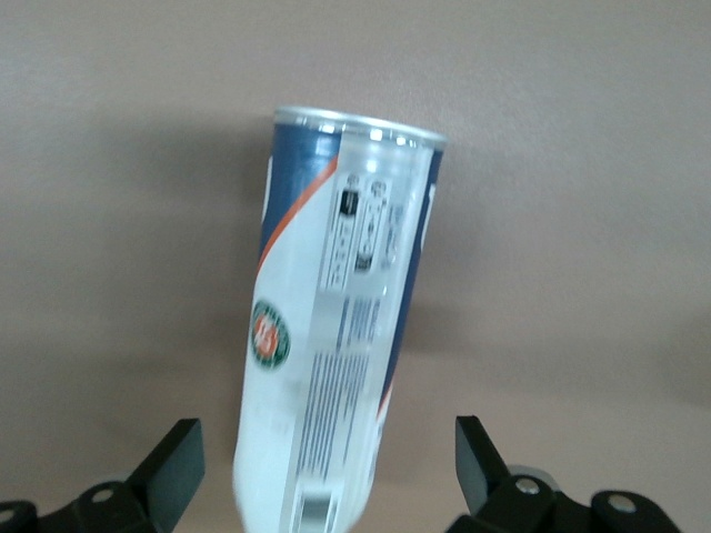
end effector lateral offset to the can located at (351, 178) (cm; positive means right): +0.8
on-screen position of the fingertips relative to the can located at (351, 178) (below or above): below
